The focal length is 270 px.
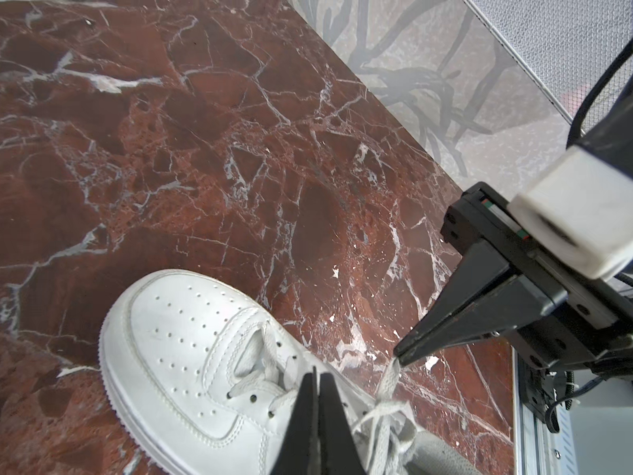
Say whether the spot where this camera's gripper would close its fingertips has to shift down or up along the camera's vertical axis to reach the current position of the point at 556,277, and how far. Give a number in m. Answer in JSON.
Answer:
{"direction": "up", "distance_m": 0.031}

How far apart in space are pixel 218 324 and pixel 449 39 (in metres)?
0.635

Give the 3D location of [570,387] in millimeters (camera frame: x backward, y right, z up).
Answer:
(-432, 416, -229)

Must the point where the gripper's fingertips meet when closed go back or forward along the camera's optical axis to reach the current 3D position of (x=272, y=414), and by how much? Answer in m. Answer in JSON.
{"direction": "forward", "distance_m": 0.060}

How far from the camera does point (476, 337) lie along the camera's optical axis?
0.502 feet

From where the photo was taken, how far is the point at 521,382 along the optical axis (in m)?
0.391

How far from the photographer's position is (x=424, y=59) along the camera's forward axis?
55.7cm

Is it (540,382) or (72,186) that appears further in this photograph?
(540,382)

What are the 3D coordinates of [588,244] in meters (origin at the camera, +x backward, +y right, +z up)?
(-0.077, 0.080, -0.002)

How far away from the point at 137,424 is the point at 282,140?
12.09 inches

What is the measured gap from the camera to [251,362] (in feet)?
0.527

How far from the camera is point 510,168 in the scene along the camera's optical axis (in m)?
0.592

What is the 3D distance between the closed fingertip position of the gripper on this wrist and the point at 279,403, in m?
0.073

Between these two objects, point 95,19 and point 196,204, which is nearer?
point 196,204

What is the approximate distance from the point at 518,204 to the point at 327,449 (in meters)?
0.094

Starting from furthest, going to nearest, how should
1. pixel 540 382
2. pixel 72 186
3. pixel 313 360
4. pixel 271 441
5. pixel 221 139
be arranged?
pixel 540 382, pixel 221 139, pixel 72 186, pixel 313 360, pixel 271 441

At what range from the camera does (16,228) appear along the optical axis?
184 mm

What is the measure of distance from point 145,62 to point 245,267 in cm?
24.5

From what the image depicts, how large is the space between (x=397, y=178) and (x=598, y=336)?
0.364 meters

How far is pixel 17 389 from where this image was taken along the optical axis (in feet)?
0.507

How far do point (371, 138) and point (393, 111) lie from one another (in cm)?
21.2

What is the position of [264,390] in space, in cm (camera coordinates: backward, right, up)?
(-15.5, -3.0, -8.2)

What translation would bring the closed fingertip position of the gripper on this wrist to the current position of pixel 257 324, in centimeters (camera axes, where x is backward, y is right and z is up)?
(-7.2, -3.7, 0.0)

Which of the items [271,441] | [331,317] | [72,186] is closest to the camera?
[271,441]

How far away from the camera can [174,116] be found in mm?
287

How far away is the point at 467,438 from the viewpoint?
0.303 m

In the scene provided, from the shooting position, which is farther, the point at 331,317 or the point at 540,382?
the point at 540,382
